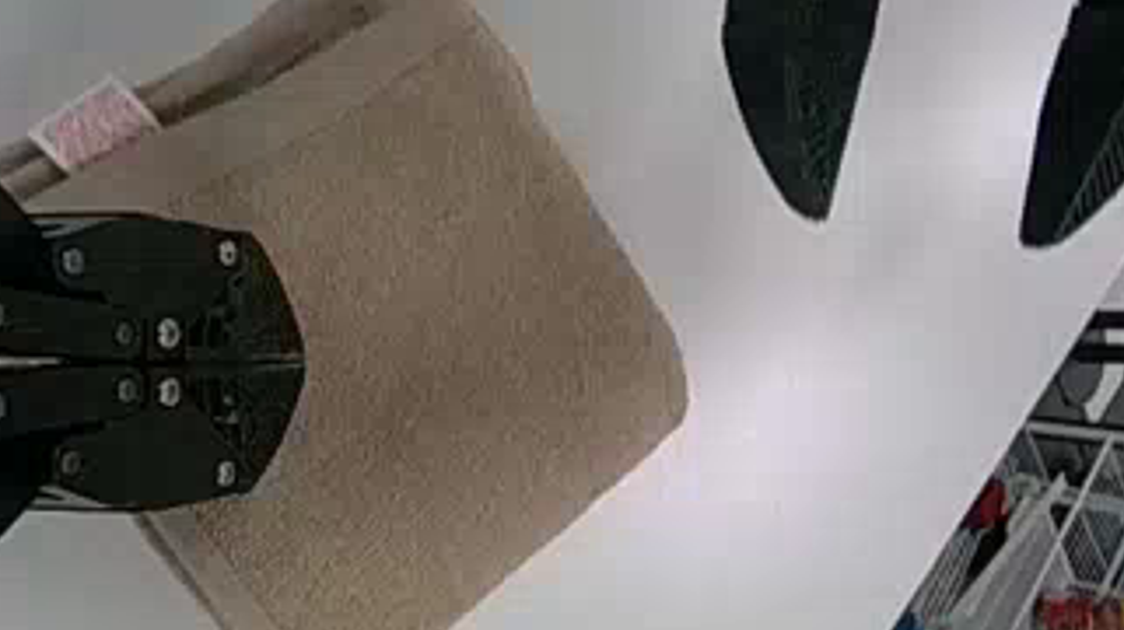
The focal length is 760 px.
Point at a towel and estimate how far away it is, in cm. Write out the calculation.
Position in the image: (488, 323)
Edges: (219, 111), (499, 579)
Apparent size = sqrt((499 - 219)^2 + (579 - 111)^2) = 545 px
True size ≈ 16.2 cm
Depth = focal length * true size / apparent size = 760 * 16.2 / 545 = 22.6 cm
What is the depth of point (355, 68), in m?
0.222
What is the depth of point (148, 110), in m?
0.216
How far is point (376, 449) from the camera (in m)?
0.221
